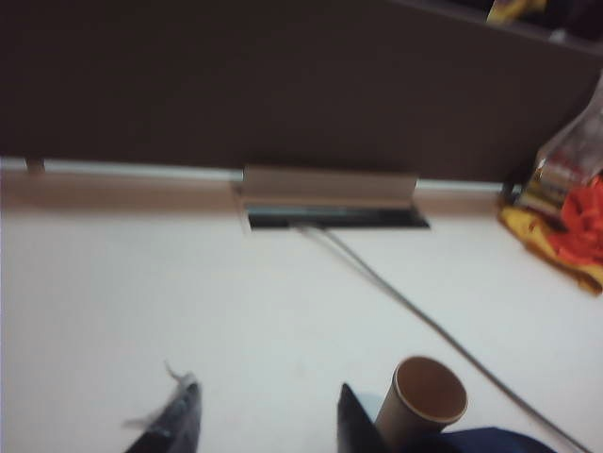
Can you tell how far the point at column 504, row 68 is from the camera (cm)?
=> 78.3cm
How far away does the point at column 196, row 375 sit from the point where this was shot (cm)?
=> 48.5cm
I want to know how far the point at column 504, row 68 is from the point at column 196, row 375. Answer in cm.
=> 72.8cm
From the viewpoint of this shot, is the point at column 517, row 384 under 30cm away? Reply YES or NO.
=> NO
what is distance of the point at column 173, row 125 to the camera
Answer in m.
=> 0.680m
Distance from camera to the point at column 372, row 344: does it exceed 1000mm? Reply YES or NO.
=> NO
